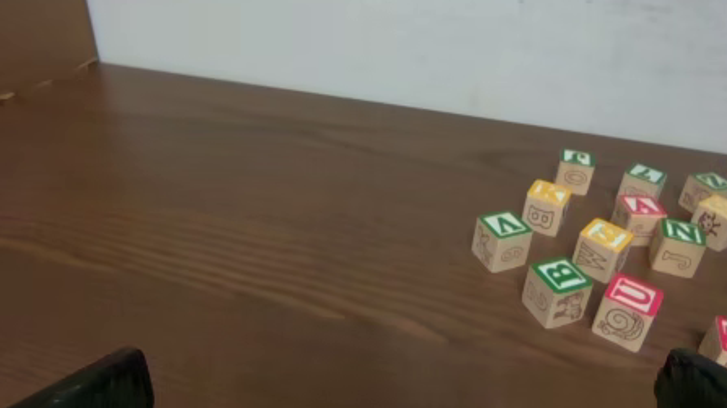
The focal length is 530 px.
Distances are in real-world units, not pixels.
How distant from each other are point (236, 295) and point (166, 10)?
44.2 centimetres

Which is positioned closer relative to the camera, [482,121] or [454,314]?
[454,314]

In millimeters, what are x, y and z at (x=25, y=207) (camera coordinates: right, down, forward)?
(-262, 2, 428)

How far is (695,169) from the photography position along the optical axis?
0.517 metres

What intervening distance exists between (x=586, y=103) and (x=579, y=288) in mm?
321

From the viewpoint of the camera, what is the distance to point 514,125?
59.1 centimetres

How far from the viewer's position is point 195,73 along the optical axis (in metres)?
0.680

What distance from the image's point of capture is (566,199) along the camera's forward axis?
402 millimetres

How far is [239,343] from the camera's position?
315mm

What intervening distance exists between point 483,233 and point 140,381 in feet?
1.001

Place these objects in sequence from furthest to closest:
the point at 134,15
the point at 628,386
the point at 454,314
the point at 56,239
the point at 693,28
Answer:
the point at 134,15, the point at 693,28, the point at 56,239, the point at 454,314, the point at 628,386

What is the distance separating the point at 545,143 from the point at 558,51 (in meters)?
0.100

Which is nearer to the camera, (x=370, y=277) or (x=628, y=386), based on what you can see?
(x=628, y=386)

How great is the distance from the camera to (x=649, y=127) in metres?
0.563

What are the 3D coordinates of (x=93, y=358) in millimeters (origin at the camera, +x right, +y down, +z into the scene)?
(-149, 86, 305)

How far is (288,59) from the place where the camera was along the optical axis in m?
0.635

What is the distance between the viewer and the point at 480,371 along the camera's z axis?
0.301 metres

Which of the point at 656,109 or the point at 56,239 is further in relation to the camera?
the point at 656,109

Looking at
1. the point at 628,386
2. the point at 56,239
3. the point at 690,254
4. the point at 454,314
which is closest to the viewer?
the point at 628,386

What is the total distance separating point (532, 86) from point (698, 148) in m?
0.198

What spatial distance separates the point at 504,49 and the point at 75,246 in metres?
0.444

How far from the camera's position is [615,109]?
56.3 centimetres

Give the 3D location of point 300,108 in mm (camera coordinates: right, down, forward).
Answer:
(-71, -110, 608)
